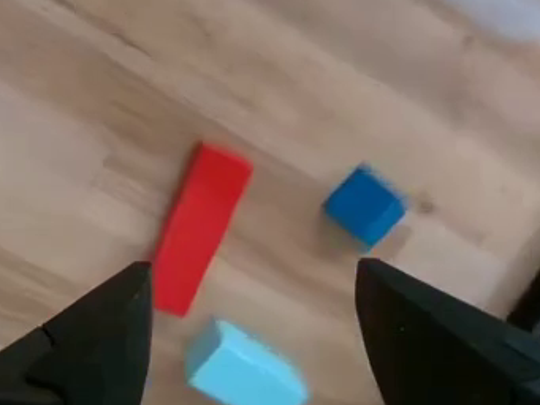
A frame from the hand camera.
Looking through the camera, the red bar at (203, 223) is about 260 millimetres away.
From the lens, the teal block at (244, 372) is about 269 millimetres away.
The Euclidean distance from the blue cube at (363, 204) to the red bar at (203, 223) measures 86 millimetres.
